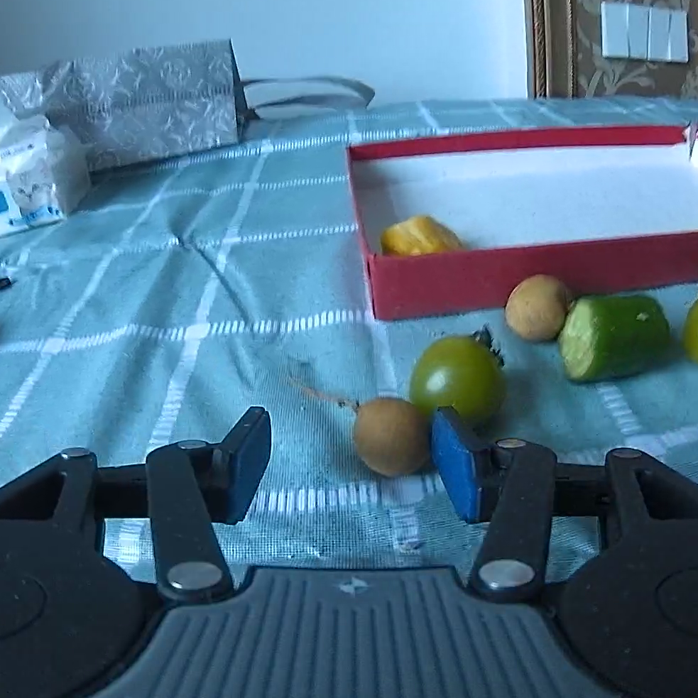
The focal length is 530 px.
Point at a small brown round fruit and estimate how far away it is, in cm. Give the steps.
Position in the image: (391, 429)
Opposite edges: (391, 397), (391, 476)
Span in the image = 476 - 397 = 79 px
Real span ≈ 2.5 cm
Distance = focal length × real span / span in the image = 530 × 2.5 / 79 = 16.8 cm
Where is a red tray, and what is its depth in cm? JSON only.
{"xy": [600, 208], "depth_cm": 33.5}
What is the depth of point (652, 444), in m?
0.166
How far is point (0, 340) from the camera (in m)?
0.268
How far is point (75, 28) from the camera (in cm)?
71.3
